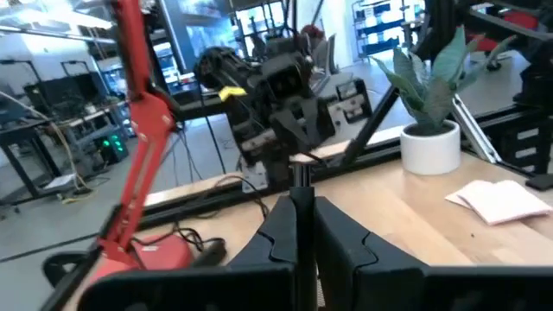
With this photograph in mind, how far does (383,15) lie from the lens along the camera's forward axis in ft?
13.26

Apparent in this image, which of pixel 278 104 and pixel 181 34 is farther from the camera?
pixel 181 34

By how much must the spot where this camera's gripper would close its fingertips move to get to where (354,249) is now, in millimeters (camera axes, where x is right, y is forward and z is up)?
(8, -44, -2)

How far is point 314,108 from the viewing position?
1.136 ft

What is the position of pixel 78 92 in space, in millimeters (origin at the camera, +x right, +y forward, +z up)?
(-2990, 4129, 980)

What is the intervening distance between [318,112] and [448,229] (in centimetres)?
22.8

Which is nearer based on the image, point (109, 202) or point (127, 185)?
point (127, 185)

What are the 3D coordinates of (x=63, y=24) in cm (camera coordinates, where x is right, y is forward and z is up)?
(-330.6, 425.2, 205.9)

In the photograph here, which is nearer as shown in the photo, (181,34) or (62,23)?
(181,34)

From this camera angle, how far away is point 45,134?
3.45 meters

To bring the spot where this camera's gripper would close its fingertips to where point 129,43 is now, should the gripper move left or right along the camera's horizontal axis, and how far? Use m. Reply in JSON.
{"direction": "left", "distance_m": 0.140}

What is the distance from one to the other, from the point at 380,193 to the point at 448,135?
0.484ft

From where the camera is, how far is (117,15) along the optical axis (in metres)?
0.23

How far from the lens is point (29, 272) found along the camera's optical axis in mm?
2053

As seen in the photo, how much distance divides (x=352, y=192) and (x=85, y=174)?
4132 millimetres

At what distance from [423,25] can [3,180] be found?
5.05 meters

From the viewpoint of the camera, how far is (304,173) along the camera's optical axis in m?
0.11

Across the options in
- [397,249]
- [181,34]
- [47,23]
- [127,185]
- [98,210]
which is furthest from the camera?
[47,23]

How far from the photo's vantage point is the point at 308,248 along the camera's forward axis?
0.10 metres

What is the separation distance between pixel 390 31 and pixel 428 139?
14.173 feet

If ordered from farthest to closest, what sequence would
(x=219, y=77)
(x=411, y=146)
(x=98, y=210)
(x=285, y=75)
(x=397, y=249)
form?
(x=98, y=210), (x=219, y=77), (x=411, y=146), (x=285, y=75), (x=397, y=249)

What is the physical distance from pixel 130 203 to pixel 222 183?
31.2cm

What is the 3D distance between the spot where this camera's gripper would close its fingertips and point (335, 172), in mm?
468

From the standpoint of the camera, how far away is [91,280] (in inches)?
17.06

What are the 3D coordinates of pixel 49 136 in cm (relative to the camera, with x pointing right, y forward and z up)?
(-291.6, 352.3, 28.6)

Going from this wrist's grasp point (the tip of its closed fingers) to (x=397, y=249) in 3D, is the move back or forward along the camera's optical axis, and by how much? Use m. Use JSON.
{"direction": "back", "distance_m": 0.044}

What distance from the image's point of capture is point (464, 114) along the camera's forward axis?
0.53 m
